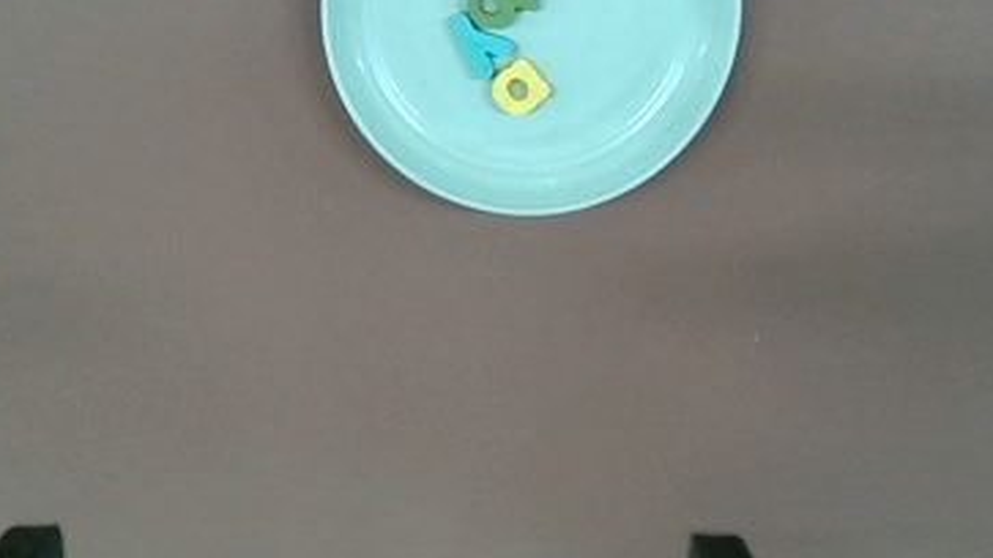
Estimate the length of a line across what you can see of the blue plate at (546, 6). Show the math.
Physical size ~ 19.7 cm
Edges: (324, 6), (739, 6)
Size in the image = 739 - 324 = 415 px
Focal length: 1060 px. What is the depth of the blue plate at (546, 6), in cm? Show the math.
Depth = focal length * physical size / size in the image = 1060 * 19.7 / 415 = 50.3 cm
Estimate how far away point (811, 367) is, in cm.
57.3
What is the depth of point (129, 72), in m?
0.541
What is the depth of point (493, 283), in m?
0.566
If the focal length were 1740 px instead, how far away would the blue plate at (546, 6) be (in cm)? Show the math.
Depth = focal length * physical size / size in the image = 1740 * 19.7 / 415 = 82.6 cm
